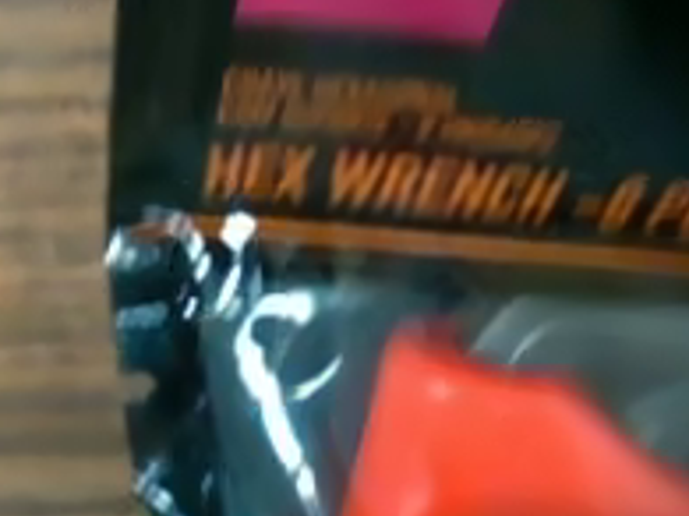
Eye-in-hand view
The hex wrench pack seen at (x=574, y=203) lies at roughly 7.6 cm from the camera.
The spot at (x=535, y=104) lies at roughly 7.3 cm from the camera.
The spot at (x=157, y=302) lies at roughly 7.8 cm from the camera.
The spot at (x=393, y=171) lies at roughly 7.4 cm from the camera.
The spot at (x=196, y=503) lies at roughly 8.1 cm from the camera.
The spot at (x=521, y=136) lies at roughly 7.4 cm from the camera.
